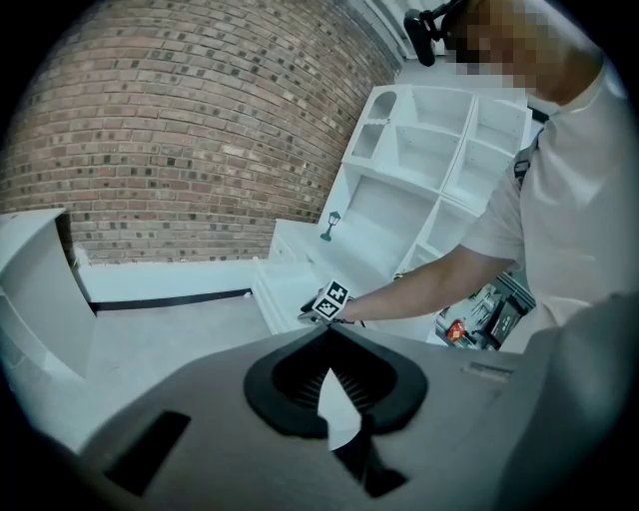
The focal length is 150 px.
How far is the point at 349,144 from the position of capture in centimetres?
93.9

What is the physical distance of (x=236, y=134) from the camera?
62.5cm

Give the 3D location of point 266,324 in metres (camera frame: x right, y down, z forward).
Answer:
(-0.455, 0.573, 1.090)

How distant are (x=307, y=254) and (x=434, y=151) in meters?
1.023

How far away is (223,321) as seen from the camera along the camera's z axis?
0.944m

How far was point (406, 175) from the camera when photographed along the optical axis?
2.938ft

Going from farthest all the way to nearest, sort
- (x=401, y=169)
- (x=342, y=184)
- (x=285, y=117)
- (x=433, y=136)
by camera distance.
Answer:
1. (x=342, y=184)
2. (x=401, y=169)
3. (x=285, y=117)
4. (x=433, y=136)

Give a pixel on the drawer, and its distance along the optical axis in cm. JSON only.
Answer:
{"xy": [276, 295], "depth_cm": 43.7}

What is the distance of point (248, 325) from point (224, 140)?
1.233 meters

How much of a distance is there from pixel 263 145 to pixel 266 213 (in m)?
0.451

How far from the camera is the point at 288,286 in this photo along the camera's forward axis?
0.650 metres

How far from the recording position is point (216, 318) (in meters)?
0.935

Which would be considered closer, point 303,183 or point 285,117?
point 285,117

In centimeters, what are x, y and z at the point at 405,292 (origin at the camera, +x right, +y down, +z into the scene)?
(18.5, 9.0, 30.8)

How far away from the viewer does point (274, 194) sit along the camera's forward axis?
0.975 m

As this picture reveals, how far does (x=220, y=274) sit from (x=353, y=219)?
1.184 meters

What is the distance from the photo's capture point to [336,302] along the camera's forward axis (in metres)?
0.381

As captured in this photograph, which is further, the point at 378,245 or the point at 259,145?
the point at 378,245
